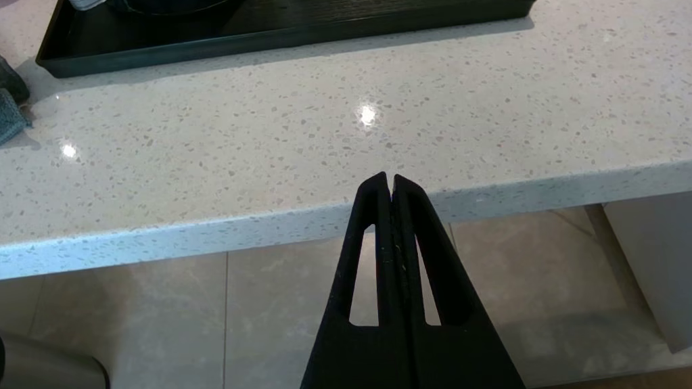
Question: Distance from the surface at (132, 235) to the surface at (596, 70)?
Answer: About 31.7 cm

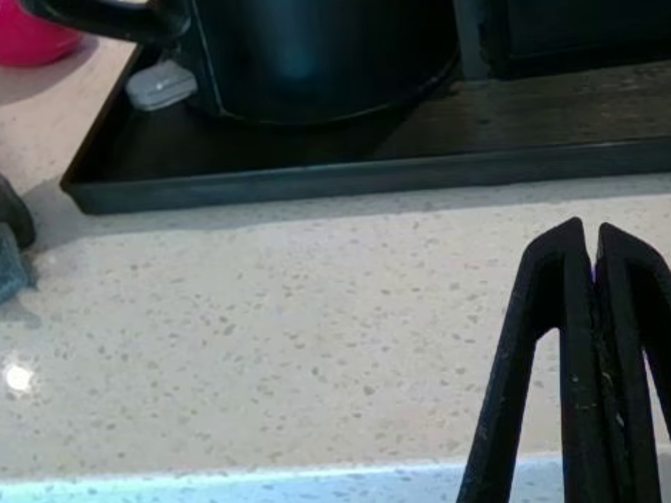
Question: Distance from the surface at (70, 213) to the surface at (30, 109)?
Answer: About 9.6 cm

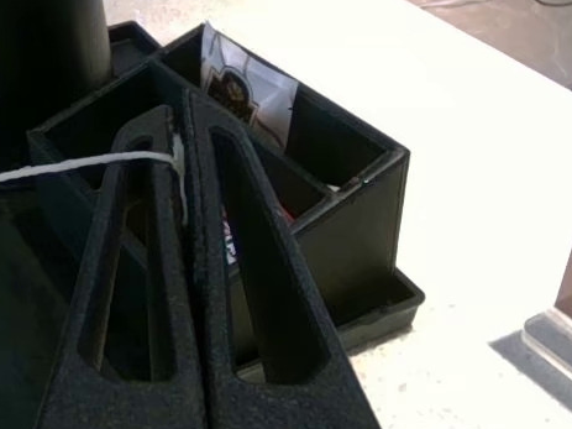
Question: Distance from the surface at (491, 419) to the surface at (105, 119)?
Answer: About 24.8 cm

